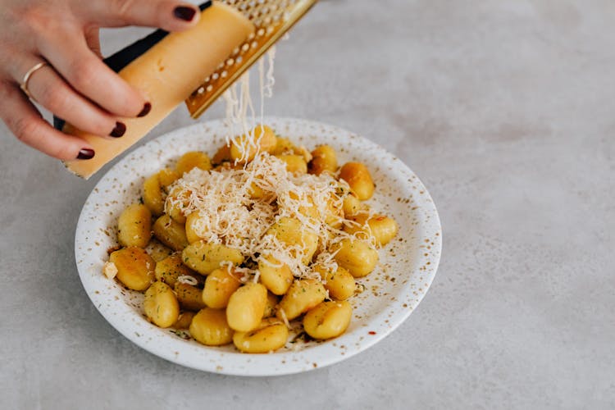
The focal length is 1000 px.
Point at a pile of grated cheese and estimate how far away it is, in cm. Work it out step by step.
Position in the image: (263, 211)
Opposite edges: (168, 197), (355, 234)
Size in pixels = sqrt((355 - 168)^2 + (234 - 197)^2) = 191 px
Actual size: about 11.5 cm
Depth = focal length * actual size / size in pixels = 1000 * 11.5 / 191 = 60.2 cm
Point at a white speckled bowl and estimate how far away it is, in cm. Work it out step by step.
Position in the image: (367, 307)
Opposite edges: (75, 252), (439, 250)
Size in pixels = sqrt((439 - 75)^2 + (252 - 250)^2) = 364 px
Actual size: about 22.0 cm
Depth = focal length * actual size / size in pixels = 1000 * 22.0 / 364 = 60.4 cm
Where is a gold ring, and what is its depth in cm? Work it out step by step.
Position in the image: (29, 75)
Opposite edges: (24, 93), (41, 61)
Size in pixels = sqrt((41 - 24)^2 + (93 - 61)^2) = 36 px
Actual size: about 1.9 cm
Depth = focal length * actual size / size in pixels = 1000 * 1.9 / 36 = 52.8 cm
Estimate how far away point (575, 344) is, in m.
0.59
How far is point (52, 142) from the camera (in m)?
0.54
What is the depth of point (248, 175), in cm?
61.2
